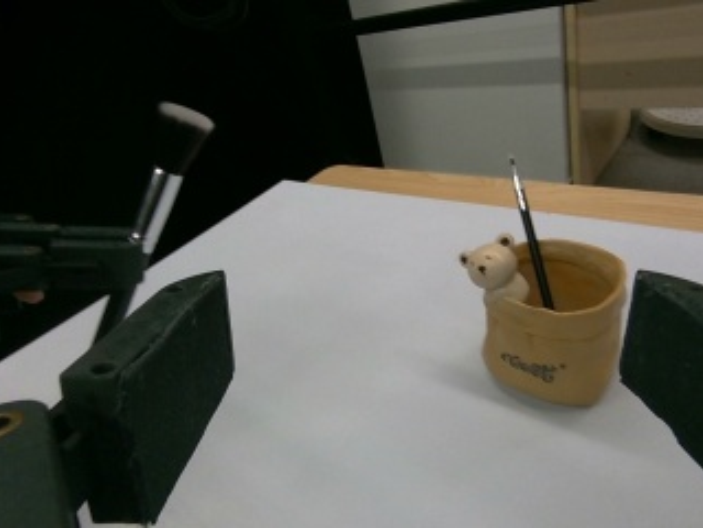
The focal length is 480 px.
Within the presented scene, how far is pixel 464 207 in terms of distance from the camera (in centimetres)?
51.0

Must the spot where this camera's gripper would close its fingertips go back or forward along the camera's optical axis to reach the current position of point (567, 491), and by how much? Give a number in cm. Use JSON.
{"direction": "forward", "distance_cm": 12.6}

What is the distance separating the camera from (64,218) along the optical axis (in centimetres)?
121.2

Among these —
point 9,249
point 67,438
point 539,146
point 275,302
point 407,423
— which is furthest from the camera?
point 539,146

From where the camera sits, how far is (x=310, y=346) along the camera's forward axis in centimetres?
39.3

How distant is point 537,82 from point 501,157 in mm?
283

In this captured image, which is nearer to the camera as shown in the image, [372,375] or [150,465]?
[150,465]

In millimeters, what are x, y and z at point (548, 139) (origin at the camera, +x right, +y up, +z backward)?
(630, 397, -1484)

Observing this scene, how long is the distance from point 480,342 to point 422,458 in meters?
0.100

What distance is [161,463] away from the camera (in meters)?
0.072

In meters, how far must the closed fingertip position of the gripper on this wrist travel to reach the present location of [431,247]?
0.358

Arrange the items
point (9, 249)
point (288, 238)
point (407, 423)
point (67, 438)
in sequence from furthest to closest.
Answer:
point (288, 238), point (407, 423), point (9, 249), point (67, 438)

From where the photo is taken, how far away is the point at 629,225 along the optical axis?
0.402 metres

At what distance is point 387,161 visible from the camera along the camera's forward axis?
1.949 metres

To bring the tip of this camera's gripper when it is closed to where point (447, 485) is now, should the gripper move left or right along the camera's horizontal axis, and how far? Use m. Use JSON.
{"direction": "right", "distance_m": 0.037}

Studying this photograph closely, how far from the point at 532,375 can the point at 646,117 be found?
1.862m

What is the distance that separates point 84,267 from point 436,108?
1.595 meters

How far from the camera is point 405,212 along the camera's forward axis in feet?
1.763

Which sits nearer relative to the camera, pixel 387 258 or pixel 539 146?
pixel 387 258

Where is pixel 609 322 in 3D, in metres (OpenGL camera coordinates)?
(0.136, -0.031, -0.242)

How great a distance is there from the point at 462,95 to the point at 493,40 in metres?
0.205

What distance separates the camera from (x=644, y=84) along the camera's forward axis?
1257 millimetres

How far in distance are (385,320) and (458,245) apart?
0.114 meters

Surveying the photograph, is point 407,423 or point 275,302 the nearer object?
point 407,423

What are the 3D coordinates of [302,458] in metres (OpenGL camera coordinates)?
(-0.031, -0.123, -0.305)

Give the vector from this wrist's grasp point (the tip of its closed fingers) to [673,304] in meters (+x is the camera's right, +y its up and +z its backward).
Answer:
(0.040, -0.001, 0.032)

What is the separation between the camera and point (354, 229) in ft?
1.756
